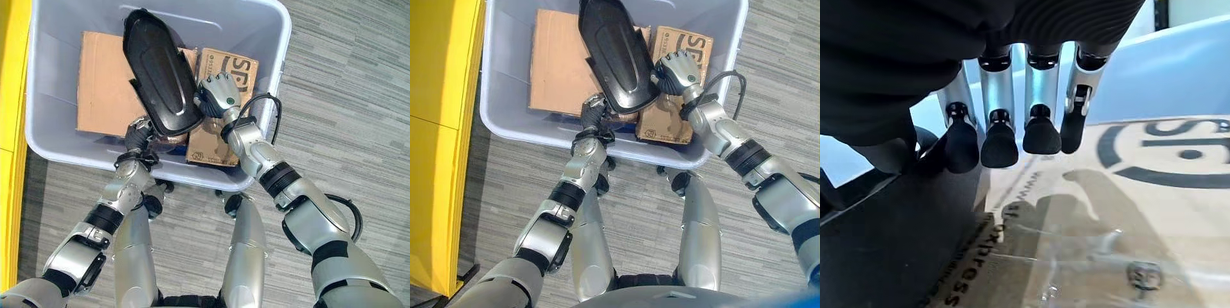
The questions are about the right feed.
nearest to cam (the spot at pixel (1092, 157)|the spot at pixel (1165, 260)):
the spot at pixel (1165, 260)
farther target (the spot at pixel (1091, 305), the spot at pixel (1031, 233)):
the spot at pixel (1031, 233)
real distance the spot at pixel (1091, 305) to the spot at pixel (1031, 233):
1.7 inches
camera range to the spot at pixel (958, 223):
4.7 inches
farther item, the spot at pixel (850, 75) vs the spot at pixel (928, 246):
the spot at pixel (928, 246)
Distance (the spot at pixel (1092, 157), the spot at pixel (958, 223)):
4.1 inches
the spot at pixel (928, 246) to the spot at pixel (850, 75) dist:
3.1 inches
